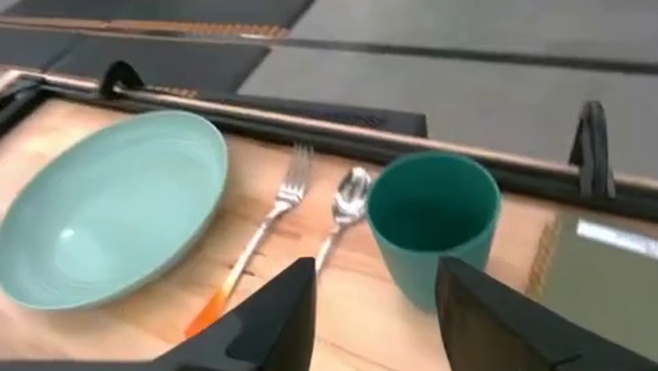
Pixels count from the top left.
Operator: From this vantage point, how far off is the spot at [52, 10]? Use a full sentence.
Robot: Seen from the camera, the spot at [52, 10] lies at a depth of 3.33 meters.
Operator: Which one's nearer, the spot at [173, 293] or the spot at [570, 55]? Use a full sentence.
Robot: Comparing how far the spot at [173, 293] and the spot at [570, 55] are from the camera, the nearer is the spot at [173, 293].
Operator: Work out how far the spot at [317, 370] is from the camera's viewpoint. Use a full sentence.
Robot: The z-distance from the camera to the spot at [317, 370] is 0.31 meters.
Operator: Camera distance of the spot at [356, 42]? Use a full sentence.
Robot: From where the picture was taken, the spot at [356, 42] is about 2.17 meters away.
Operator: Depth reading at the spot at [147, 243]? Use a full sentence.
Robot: The distance between the lens and the spot at [147, 243] is 0.43 meters.
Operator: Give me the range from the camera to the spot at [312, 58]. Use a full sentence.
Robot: Looking through the camera, the spot at [312, 58] is about 2.16 meters away.
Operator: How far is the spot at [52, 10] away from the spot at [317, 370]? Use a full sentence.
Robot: Measured in 3D, the distance from the spot at [52, 10] to the spot at [317, 370] is 3.94 meters.
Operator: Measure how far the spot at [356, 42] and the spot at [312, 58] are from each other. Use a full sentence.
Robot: The 3D distance between the spot at [356, 42] and the spot at [312, 58] comes to 0.23 meters.
